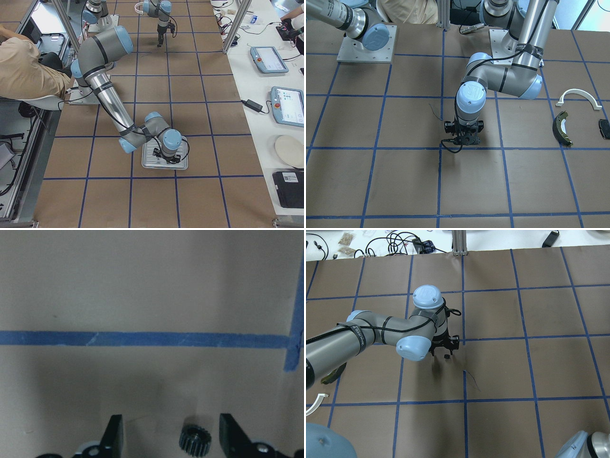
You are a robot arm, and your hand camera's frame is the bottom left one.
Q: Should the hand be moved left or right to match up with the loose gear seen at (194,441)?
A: right
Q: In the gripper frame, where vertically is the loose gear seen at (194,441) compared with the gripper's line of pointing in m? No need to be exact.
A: 0.01 down
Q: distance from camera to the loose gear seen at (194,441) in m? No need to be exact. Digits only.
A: 0.15
